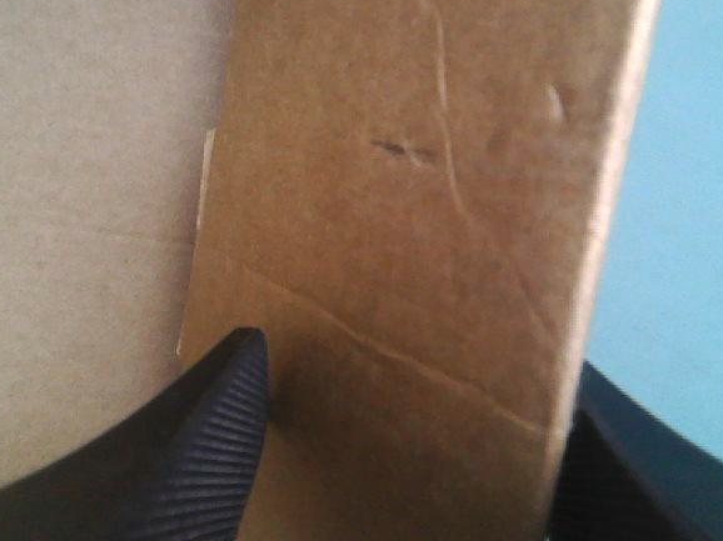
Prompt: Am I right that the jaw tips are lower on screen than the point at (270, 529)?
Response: No.

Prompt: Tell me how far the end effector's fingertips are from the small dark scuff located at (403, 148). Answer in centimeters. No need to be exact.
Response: 5 cm.

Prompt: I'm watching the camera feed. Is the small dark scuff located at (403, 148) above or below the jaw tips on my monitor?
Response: Above.

